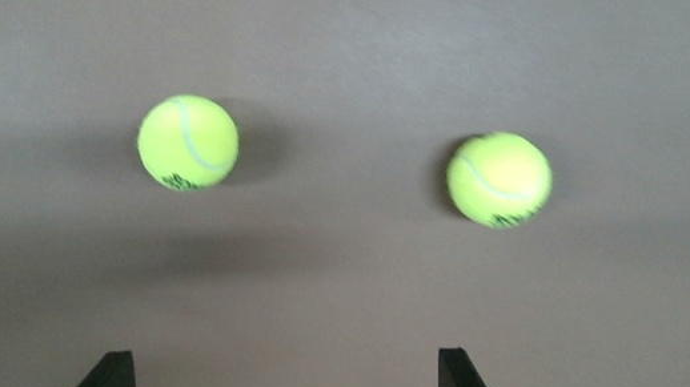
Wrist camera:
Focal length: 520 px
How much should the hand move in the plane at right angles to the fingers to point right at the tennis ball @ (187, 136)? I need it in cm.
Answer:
left: 7.6 cm and up: 6.3 cm
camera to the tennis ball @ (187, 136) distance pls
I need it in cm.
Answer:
about 34.1 cm
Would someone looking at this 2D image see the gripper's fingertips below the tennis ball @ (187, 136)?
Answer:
yes
